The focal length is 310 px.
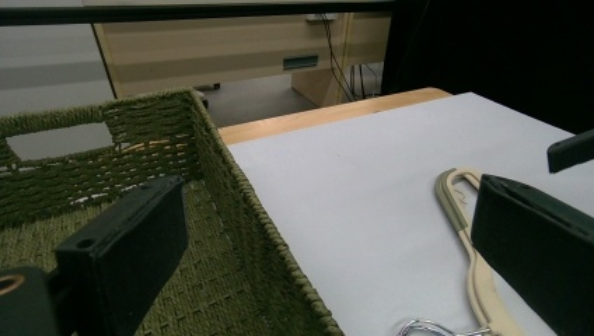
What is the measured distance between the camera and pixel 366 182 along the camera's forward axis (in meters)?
0.408

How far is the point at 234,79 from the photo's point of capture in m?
1.501

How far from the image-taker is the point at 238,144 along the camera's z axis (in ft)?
1.547

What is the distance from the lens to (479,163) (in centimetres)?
45.8

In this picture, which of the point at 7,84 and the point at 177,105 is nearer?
the point at 177,105

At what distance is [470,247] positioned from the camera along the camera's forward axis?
0.316 m

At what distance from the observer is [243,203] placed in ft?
0.684

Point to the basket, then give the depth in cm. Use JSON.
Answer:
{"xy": [231, 189], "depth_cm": 23.3}

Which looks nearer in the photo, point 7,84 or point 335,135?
point 335,135

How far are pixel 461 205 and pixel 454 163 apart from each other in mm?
111

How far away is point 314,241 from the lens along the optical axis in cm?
32.1

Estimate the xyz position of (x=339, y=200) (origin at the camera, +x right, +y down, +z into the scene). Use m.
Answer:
(0.052, 0.041, 0.375)

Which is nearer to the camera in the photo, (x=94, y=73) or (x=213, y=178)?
(x=213, y=178)

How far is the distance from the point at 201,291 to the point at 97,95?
126.9 centimetres

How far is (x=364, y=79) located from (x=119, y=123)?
1910 millimetres

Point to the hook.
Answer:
[426,329]

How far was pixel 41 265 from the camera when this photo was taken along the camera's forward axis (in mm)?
278

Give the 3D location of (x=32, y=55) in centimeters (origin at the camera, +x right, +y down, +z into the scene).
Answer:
(-93.7, -39.9, 106.8)

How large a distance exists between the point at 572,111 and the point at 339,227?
103.0 cm
